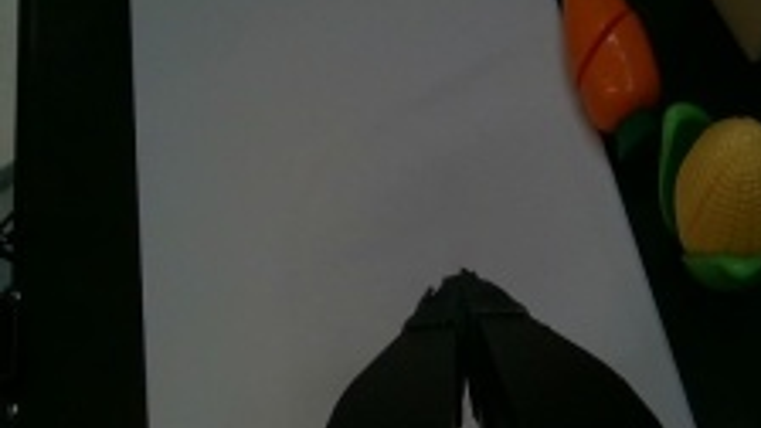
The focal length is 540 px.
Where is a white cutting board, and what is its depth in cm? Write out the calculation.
Position in the image: (355, 96)
Edges: (145, 294), (600, 145)
Apparent size = √((600 − 145)² + (294 − 145)²) = 479 px
Real size ≈ 27.6 cm
Distance from the camera = focal length × real size ÷ apparent size = 540 × 27.6 ÷ 479 = 31.1 cm
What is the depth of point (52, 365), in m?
0.33
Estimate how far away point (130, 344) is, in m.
0.32
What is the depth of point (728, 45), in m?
0.27
